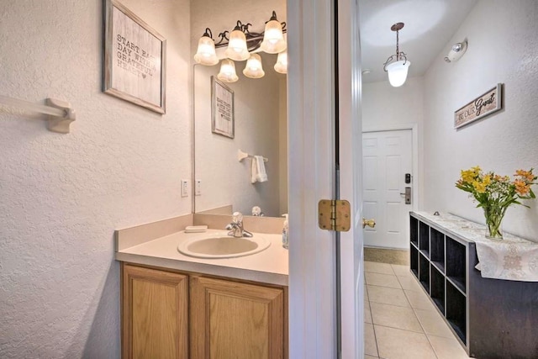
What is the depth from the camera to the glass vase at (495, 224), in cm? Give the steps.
Edge pixels: (494, 205), (494, 238)
Actual size across the view ≈ 21.5 cm
Apparent size = 238 - 205 = 33 px
Focal length ≈ 240 px
Depth = focal length * actual size / apparent size = 240 * 21.5 / 33 = 156.4 cm
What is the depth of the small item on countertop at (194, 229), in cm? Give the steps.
Edge pixels: (184, 229), (207, 228)
Actual size across the view ≈ 14.6 cm
Apparent size = sqrt((207 - 184)^2 + (229 - 228)^2) = 23 px
Depth = focal length * actual size / apparent size = 240 * 14.6 / 23 = 152.3 cm
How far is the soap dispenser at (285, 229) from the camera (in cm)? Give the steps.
Edge pixels: (285, 213), (285, 248)
Actual size across the view ≈ 16.8 cm
Apparent size = 248 - 213 = 35 px
Depth = focal length * actual size / apparent size = 240 * 16.8 / 35 = 115.2 cm
